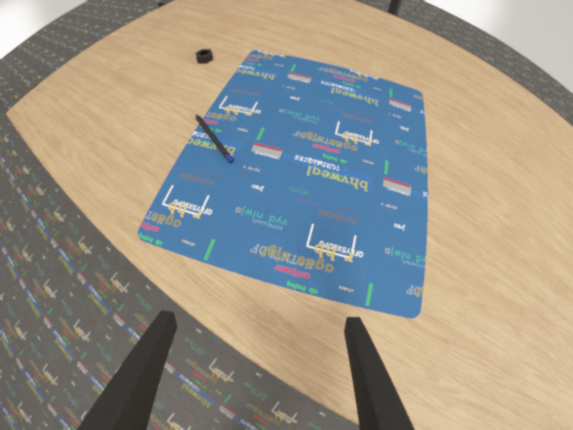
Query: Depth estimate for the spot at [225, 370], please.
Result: about 100.7 cm
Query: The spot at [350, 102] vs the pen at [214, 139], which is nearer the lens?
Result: the pen at [214, 139]
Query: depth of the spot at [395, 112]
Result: about 47.2 cm
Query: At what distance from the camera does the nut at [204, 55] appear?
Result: about 49.8 cm
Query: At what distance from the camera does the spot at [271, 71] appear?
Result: about 50.5 cm
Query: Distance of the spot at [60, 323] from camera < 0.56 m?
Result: no
